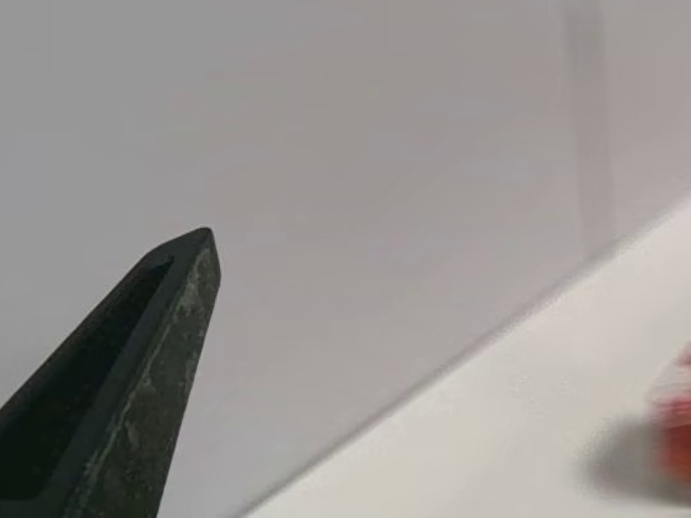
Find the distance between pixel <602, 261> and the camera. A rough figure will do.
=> It's 25 inches away.
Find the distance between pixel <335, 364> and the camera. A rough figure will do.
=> It's 21 inches away.
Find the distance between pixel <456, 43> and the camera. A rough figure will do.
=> It's 18 inches away.
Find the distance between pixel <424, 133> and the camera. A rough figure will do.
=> It's 19 inches away.
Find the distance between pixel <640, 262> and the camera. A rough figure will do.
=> It's 24 inches away.
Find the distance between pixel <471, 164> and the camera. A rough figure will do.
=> It's 20 inches away.
